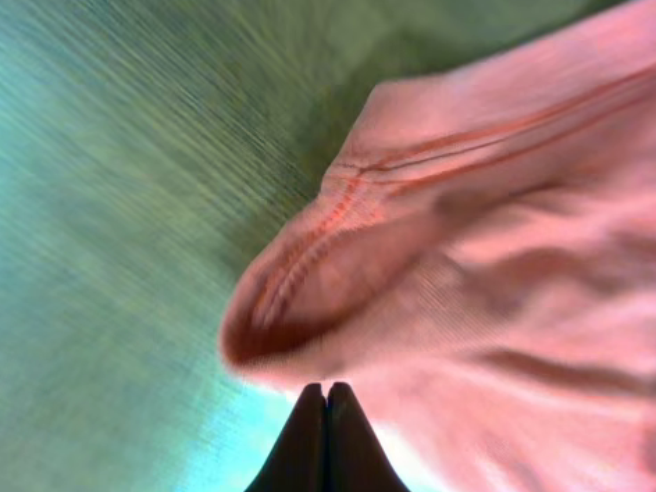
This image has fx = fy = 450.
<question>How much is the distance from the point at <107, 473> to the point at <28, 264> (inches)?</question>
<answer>2.8 in</answer>
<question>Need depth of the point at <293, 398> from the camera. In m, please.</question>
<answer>0.136 m</answer>
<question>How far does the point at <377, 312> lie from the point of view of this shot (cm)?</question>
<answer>12.6 cm</answer>
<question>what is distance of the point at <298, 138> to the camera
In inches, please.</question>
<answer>4.4 in</answer>
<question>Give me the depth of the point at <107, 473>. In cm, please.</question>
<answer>14.2 cm</answer>
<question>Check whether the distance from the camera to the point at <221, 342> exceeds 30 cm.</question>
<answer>No</answer>
